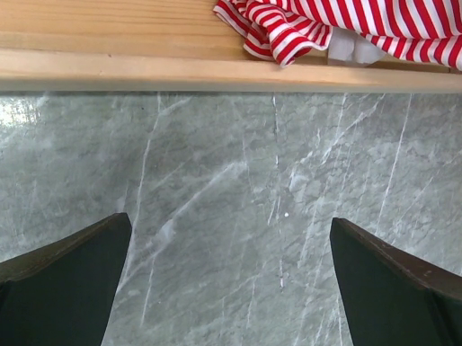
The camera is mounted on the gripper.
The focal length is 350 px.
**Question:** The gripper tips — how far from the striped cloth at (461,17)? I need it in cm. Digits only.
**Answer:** 19.4

